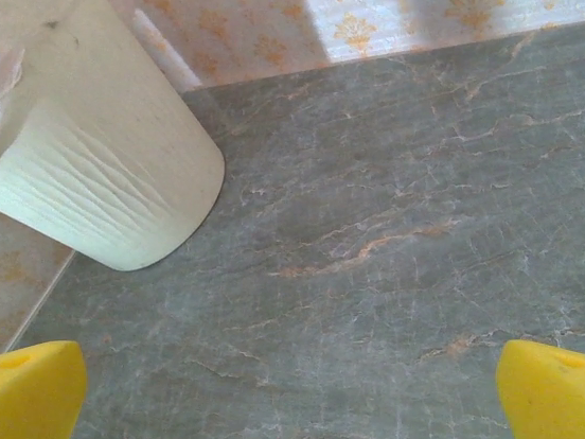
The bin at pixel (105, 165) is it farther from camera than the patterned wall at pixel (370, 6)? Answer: no
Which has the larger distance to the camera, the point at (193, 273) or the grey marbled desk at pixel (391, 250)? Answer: I think the point at (193, 273).
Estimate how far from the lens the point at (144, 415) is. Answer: That's 38.8 centimeters.
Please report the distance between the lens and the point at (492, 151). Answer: Maybe 36.9 centimeters.
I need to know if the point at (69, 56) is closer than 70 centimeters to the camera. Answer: yes
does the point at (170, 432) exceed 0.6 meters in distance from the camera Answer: no
